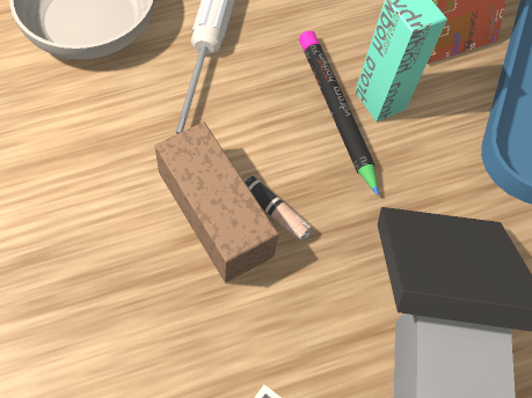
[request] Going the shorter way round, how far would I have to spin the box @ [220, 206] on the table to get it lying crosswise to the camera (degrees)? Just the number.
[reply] 59
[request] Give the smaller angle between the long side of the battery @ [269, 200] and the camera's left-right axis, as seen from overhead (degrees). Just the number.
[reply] 44
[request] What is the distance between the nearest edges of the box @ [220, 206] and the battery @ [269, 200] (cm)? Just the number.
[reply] 0.4
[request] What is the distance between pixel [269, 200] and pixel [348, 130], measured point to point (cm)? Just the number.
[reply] 6.5
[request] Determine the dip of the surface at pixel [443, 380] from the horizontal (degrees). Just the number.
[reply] 0
